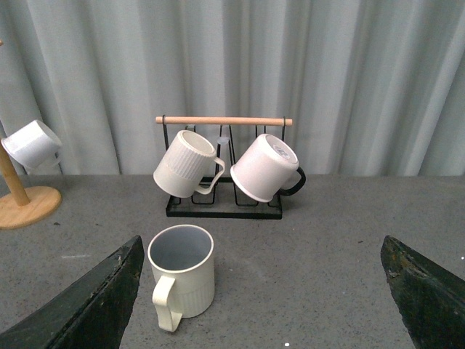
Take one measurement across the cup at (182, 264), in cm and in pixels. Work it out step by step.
Physical size ~ 12.1 cm
Opposite edges: (178, 225), (188, 318)
Apparent size = sqrt((188 - 178)**2 + (318 - 225)**2) = 94 px
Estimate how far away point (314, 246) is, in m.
0.496
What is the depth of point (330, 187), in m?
0.664
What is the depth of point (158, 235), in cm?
37.8
